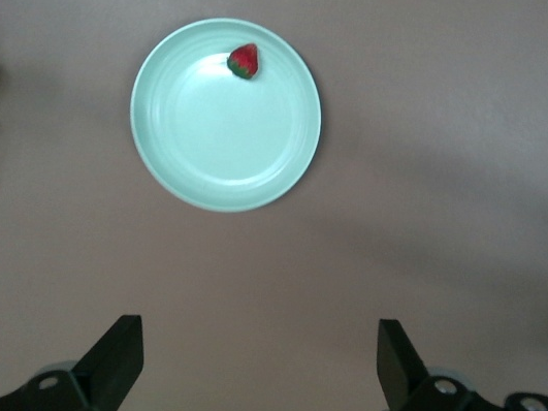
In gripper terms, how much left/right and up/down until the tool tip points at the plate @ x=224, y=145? Left by 0.06 metres, up by 0.09 metres
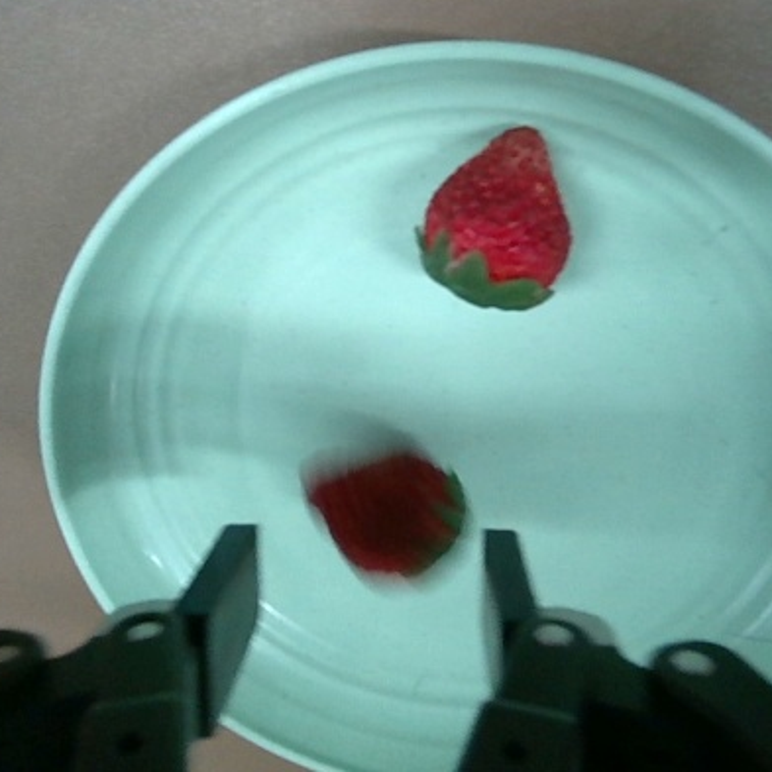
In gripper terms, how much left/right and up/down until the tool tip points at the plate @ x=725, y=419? Right by 0.09 metres, up by 0.03 metres
